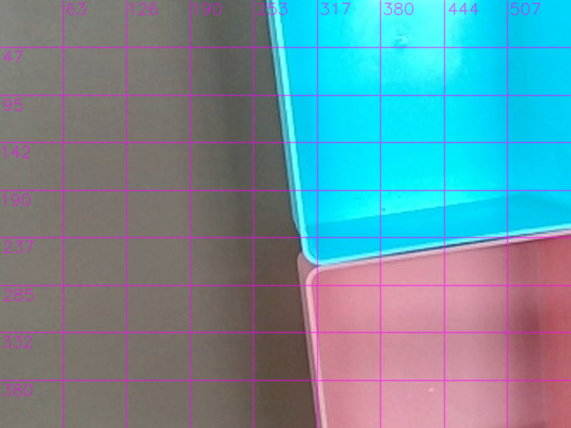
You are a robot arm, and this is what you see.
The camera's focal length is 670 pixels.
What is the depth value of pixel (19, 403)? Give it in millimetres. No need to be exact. 602
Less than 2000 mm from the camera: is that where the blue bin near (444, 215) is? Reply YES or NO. YES
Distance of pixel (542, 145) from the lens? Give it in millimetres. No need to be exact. 615
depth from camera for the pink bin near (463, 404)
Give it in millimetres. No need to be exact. 671
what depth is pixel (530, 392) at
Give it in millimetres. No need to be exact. 679
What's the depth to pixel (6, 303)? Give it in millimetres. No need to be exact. 584
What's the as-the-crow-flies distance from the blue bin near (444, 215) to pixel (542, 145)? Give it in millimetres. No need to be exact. 106
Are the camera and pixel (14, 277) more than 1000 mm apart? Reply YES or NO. NO
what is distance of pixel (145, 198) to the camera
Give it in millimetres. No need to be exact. 588
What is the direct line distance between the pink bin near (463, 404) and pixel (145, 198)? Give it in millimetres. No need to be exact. 366
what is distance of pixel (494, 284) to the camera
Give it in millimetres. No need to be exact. 654
